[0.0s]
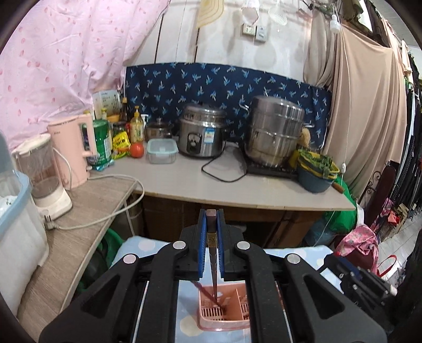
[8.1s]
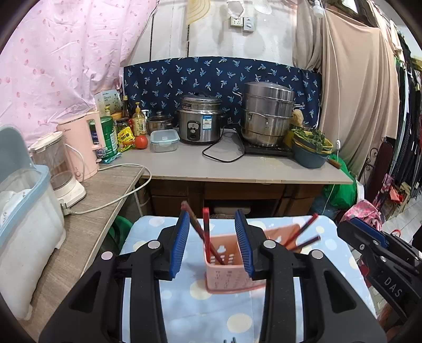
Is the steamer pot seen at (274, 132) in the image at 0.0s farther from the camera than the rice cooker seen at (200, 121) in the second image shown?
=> No.
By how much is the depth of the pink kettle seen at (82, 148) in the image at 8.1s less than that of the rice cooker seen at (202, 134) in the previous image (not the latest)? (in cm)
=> 30.0 centimetres.
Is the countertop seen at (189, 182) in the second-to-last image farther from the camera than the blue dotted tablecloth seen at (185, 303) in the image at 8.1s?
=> Yes.
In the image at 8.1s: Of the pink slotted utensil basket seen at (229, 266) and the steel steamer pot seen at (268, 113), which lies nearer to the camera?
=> The pink slotted utensil basket.
